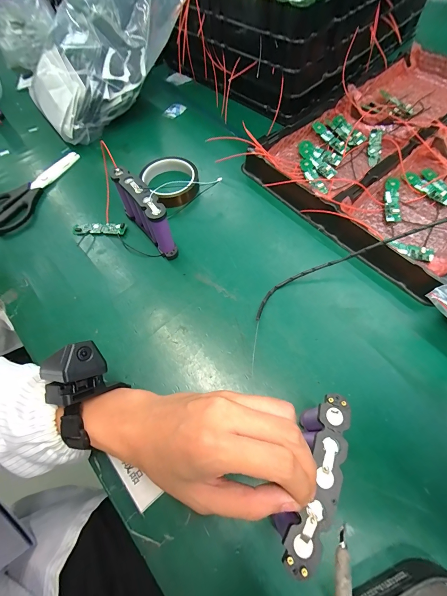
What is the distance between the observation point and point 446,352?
322mm

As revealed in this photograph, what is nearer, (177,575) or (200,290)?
(177,575)

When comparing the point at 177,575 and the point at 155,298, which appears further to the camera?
the point at 155,298

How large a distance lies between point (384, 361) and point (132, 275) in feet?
1.086

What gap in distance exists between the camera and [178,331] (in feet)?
1.103

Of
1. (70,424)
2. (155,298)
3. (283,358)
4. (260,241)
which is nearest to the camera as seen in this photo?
(70,424)

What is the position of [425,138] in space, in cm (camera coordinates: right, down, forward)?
(31.5, -24.9, 42.6)

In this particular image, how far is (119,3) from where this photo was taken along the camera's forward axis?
473 mm

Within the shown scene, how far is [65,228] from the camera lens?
416mm

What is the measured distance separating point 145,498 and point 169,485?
102 millimetres

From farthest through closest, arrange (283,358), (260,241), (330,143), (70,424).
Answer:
(330,143), (260,241), (283,358), (70,424)

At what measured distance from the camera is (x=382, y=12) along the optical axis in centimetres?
49.0

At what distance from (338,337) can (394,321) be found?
7.8 centimetres

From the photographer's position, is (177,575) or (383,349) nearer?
(177,575)

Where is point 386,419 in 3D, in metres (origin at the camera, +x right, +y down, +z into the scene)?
(0.168, 0.125, 0.282)

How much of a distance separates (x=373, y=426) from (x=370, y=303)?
0.146 metres

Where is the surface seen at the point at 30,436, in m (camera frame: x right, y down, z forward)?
(-0.158, 0.113, 0.223)

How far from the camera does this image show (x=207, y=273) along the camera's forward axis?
1.228 feet

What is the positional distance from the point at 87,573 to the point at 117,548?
3.2 centimetres

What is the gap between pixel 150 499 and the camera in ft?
0.844

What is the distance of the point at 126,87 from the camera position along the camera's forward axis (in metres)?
0.476

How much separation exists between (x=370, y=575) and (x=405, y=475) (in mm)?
87

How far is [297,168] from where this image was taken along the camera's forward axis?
44.9cm
